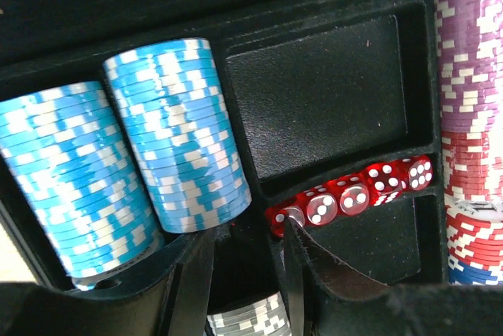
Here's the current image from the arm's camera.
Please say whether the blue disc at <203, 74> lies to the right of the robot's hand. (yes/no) no
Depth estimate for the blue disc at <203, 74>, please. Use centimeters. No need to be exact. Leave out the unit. 11
